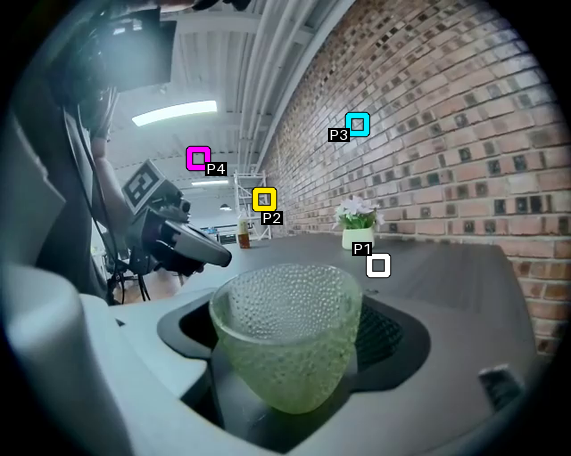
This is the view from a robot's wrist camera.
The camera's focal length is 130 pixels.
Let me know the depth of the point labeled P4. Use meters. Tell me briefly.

The camera is 3.08 meters from the point labeled P4.

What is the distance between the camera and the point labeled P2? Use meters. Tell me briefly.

Estimated at 2.79 meters.

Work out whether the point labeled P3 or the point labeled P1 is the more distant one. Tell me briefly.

The point labeled P3 sits farther back.

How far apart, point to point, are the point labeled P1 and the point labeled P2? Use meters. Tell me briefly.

Roughly 2.67 meters.

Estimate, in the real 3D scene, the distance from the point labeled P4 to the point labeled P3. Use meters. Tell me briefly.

That's roughly 3.93 meters.

